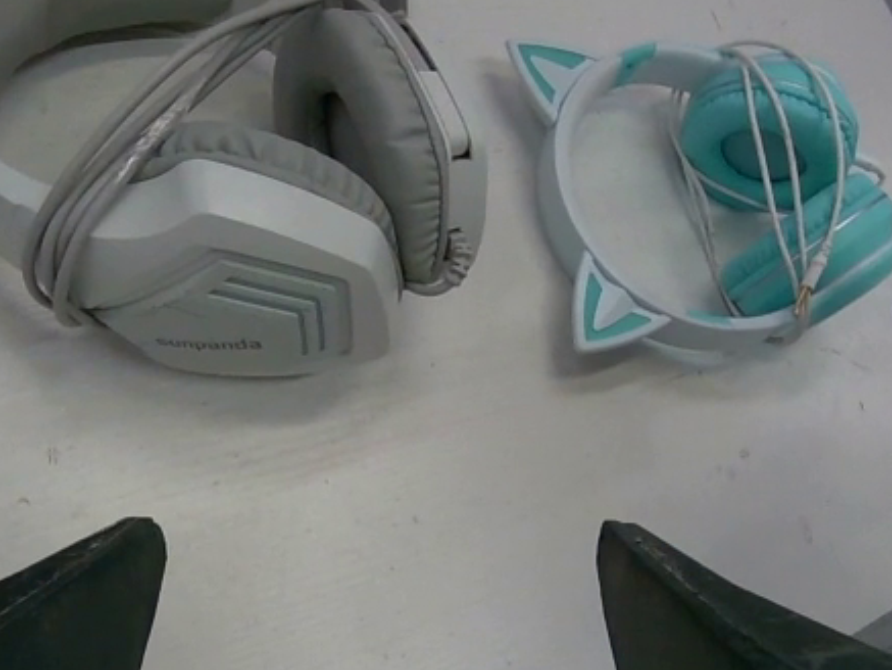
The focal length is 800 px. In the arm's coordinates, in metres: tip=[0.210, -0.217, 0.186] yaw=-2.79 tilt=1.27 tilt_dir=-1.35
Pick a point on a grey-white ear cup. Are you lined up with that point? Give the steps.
Grey-white ear cup: at (241, 146)
Where the gripper would land if it went straight down: (214, 641)
Gap right in the picture ≈ -0.022 m (measured in the arm's xy plane; from this camera angle, the point appears right of the landing spot)
Gap up in the picture ≈ 0.141 m
Picture right, in the arm's axes = (cos(yaw), sin(yaw)) = (cos(-2.79), sin(-2.79)) = (-0.939, -0.344)
Picture up, in the arm's axes = (-sin(yaw), cos(yaw)) = (0.344, -0.939)
Move = gap right · picture right + gap up · picture up = -0.022 · (-0.939, -0.344) + 0.141 · (0.344, -0.939) = (0.069, -0.125) m
New position = tip + move = (0.210, -0.217) + (0.069, -0.125) = (0.279, -0.342) m
Length of the move = √(0.069² + (-0.125)²) = 0.143 m
Lined up (within 0.02 m)? 0.143 ≥ 0.02, so no
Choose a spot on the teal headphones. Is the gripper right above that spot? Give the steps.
Teal headphones: at (762, 119)
Where the gripper would land if it went straight down: (214, 641)
Gap right in the picture ≈ 0.235 m
Gap up in the picture ≈ 0.260 m
Picture right, in the arm's axes = (cos(yaw), sin(yaw)) = (cos(-2.79), sin(-2.79)) = (-0.939, -0.344)
Picture up, in the arm's axes = (-sin(yaw), cos(yaw)) = (0.344, -0.939)
Move = gap right · picture right + gap up · picture up = 0.235 · (-0.939, -0.344) + 0.260 · (0.344, -0.939) = (-0.131, -0.325) m
New position = tip + move = (0.210, -0.217) + (-0.131, -0.325) = (0.079, -0.542) m
Length of the move = √((-0.131)² + (-0.325)²) = 0.350 m
Lined up (within 0.02 m)? 0.350 ≥ 0.02, so no
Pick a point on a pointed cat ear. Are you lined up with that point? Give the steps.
Pointed cat ear: at (550, 68)
Where the gripper would land if it went straight down: (214, 641)
Gap right in the picture ≈ 0.137 m
Gap up in the picture ≈ 0.289 m
Picture right, in the arm's axes = (cos(yaw), sin(yaw)) = (cos(-2.79), sin(-2.79)) = (-0.939, -0.344)
Picture up, in the arm's axes = (-sin(yaw), cos(yaw)) = (0.344, -0.939)
Move = gap right · picture right + gap up · picture up = 0.137 · (-0.939, -0.344) + 0.289 · (0.344, -0.939) = (-0.029, -0.318) m
New position = tip + move = (0.210, -0.217) + (-0.029, -0.318) = (0.181, -0.535) m
Length of the move = √((-0.029)² + (-0.318)²) = 0.319 m
Lined up (within 0.02 m)? 0.319 ≥ 0.02, so no
